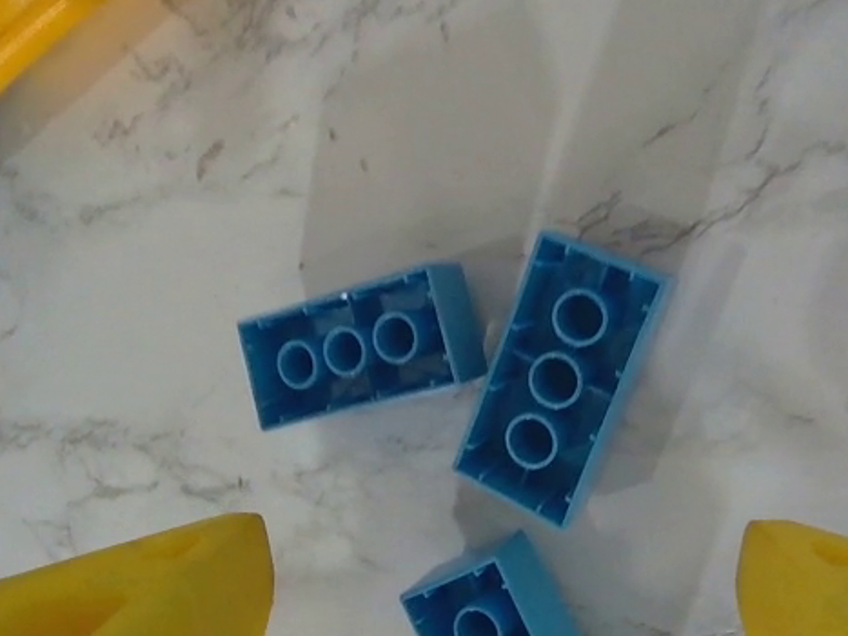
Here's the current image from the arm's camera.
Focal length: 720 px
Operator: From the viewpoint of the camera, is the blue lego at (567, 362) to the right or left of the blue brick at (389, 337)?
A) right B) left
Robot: A
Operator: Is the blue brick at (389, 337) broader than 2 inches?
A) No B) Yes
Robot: A
